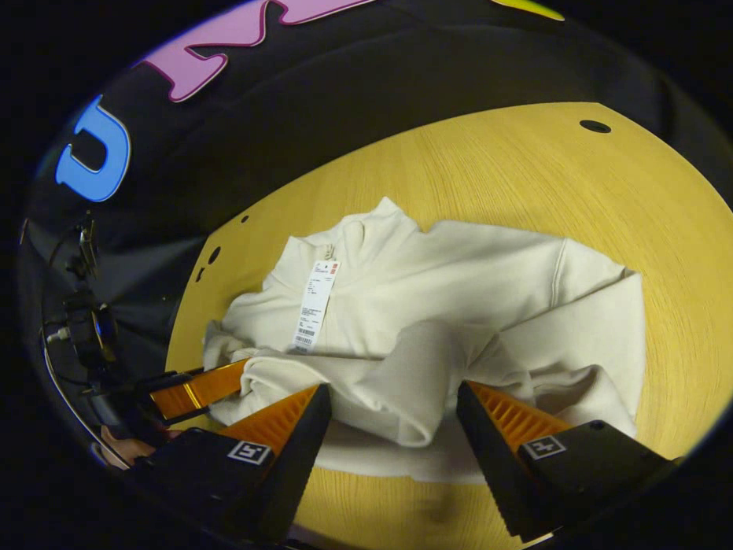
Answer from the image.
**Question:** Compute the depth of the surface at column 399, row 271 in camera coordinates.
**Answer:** The camera sees the surface at column 399, row 271 at a depth of 9.5 in.

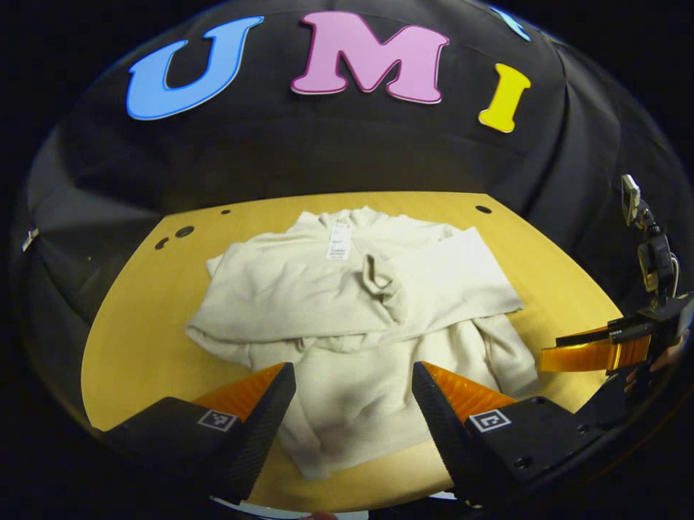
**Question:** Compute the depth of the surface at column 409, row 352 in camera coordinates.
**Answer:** The camera sees the surface at column 409, row 352 at a depth of 9.3 in.

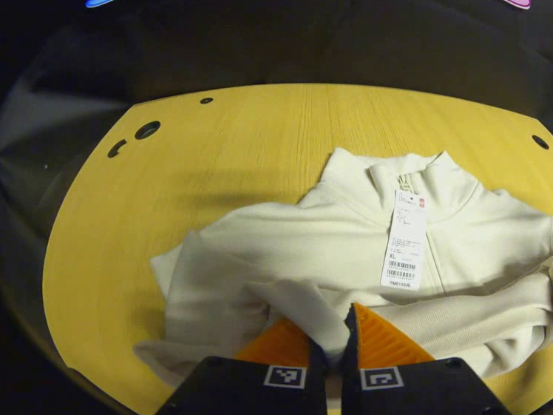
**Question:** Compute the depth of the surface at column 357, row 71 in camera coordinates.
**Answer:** The camera sees the surface at column 357, row 71 at a depth of 14.1 in.

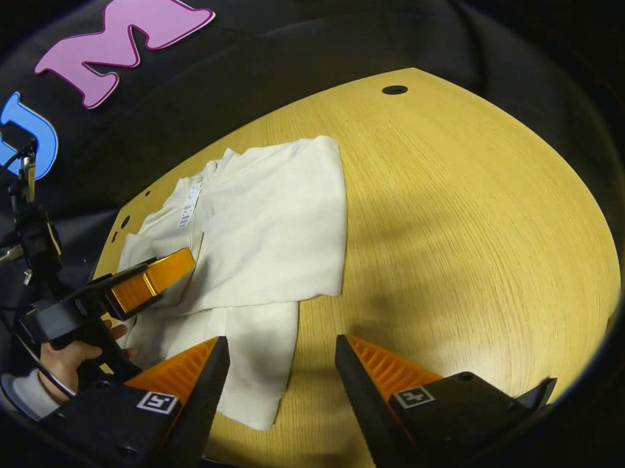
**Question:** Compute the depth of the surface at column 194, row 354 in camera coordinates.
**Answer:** The camera sees the surface at column 194, row 354 at a depth of 4.1 in.

